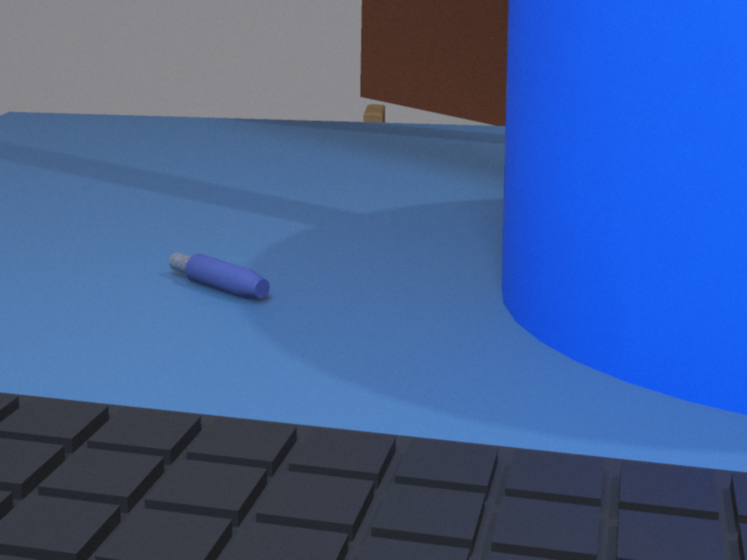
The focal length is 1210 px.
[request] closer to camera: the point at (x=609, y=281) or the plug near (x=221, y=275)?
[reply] The point at (x=609, y=281).
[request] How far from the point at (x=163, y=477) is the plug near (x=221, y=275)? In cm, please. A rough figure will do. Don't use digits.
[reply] Sixteen centimetres.
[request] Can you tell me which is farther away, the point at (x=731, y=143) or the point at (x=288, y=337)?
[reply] The point at (x=288, y=337).
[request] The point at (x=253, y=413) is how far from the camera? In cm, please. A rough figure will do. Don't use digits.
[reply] Twenty-eight centimetres.
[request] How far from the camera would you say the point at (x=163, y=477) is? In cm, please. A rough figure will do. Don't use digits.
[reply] Twenty-one centimetres.
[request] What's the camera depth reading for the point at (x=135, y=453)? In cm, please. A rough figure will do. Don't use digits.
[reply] Twenty-one centimetres.
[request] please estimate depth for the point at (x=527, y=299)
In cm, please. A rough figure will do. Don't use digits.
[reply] Thirty-three centimetres.
